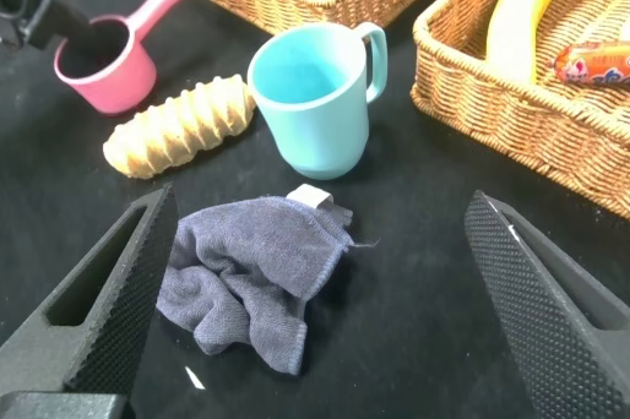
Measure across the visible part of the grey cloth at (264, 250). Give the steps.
Physical size ≈ 13.6 cm
Edges: (204, 352), (305, 184)
Apparent size = √((305 - 204)² + (352 - 184)²) = 196 px
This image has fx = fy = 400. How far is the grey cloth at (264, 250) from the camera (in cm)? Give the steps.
Distance from the camera = focal length · physical size / apparent size = 400 · 13.6 / 196 = 27.8 cm
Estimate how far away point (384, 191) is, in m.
0.307
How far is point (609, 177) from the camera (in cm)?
24.2
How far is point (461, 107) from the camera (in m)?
0.295
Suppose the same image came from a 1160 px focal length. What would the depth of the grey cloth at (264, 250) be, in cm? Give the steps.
Distance from the camera = focal length · physical size / apparent size = 1160 · 13.6 / 196 = 80.5 cm
